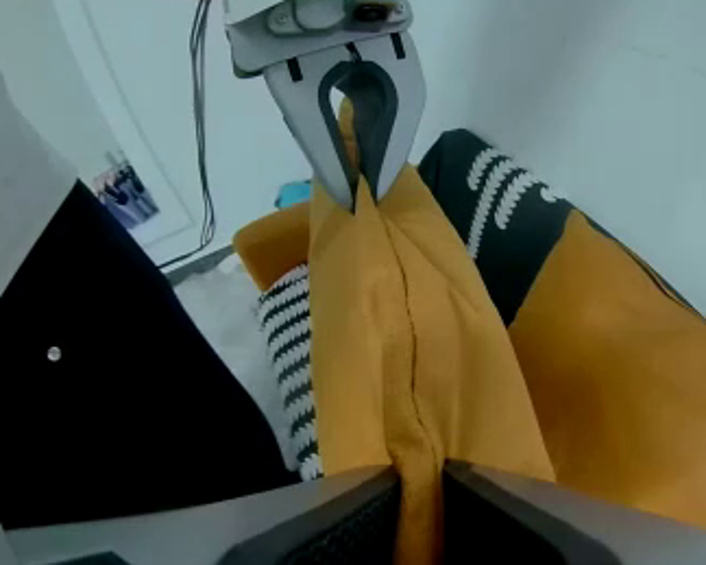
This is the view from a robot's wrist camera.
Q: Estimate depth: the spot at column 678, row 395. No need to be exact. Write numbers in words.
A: Two hundred sixty-four millimetres
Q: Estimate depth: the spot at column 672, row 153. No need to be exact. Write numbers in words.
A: Three hundred nine millimetres
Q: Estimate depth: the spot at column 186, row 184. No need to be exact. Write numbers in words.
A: One thousand four hundred seventy-six millimetres
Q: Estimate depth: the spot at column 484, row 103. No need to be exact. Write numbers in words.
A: Seven hundred three millimetres
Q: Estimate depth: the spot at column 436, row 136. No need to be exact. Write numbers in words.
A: One thousand millimetres
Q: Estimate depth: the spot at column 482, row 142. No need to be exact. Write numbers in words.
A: Seven hundred fifty-seven millimetres
